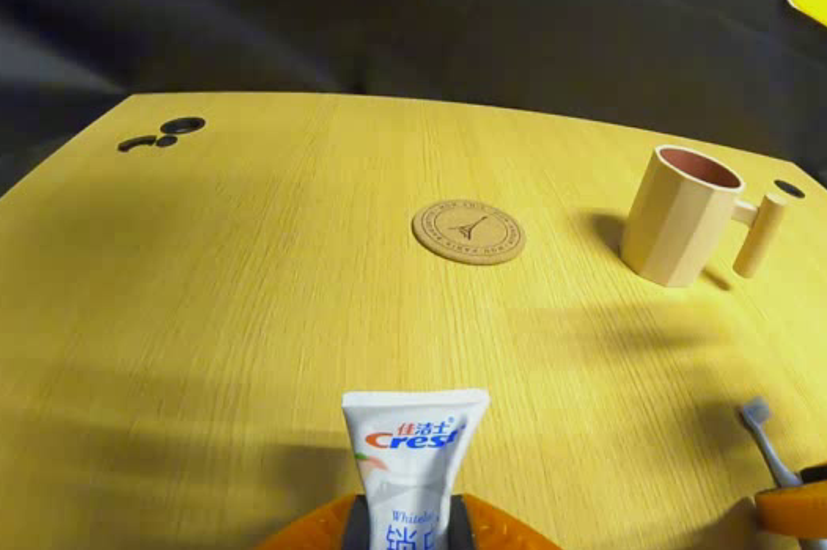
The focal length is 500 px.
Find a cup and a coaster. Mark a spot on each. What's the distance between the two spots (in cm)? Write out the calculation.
Cup: pixel (681, 216), depth ≈ 33.9 cm
Coaster: pixel (467, 231), depth ≈ 41.1 cm
Gap in the image plane ≈ 15.8 cm
Depth gap = 41.1 - 33.9 = 7.2 cm
Total distance = sqrt(gap in the image plane^2 + depth gap^2) = sqrt(15.8^2 + 7.2^2) = 17.4 cm
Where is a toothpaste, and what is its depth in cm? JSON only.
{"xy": [412, 522], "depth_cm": 11.7}
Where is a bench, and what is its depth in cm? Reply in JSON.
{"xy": [150, 333], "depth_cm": 28.1}
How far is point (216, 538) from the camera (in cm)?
18.7
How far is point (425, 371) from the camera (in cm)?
28.7
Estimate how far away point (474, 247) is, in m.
0.392
